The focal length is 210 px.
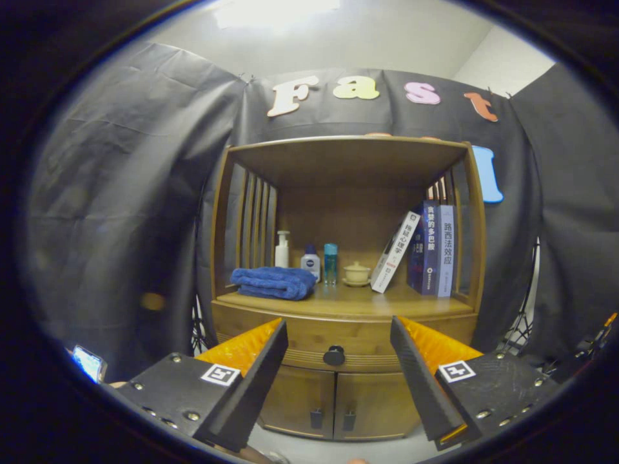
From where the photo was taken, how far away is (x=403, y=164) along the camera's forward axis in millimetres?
484

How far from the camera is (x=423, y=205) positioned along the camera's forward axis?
474 mm

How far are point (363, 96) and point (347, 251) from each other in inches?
38.70

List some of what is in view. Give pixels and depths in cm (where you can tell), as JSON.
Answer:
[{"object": "small lidded cup", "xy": [356, 272], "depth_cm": 58.2}, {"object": "phone screen", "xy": [88, 363]}, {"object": "round dark knob", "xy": [333, 355], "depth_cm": 30.8}, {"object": "wooden cabinet", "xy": [345, 309], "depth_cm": 37.6}, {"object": "folded blue towel", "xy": [274, 281], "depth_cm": 44.2}]

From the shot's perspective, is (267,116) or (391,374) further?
(267,116)

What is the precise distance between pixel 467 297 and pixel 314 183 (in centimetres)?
60.1

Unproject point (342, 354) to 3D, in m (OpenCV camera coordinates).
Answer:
(0.048, 0.243, 0.306)

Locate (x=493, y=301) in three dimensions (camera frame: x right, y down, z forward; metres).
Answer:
(0.789, 0.349, 0.609)

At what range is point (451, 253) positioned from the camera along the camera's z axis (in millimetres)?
415

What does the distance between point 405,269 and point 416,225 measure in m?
0.200

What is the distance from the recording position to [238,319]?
374 millimetres

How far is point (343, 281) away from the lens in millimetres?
609

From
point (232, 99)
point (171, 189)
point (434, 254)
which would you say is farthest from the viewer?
point (232, 99)

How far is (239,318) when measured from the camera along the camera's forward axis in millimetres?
374

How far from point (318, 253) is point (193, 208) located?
0.565m

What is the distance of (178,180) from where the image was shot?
0.700m

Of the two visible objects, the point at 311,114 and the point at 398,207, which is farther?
the point at 311,114

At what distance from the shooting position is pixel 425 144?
36.6 cm
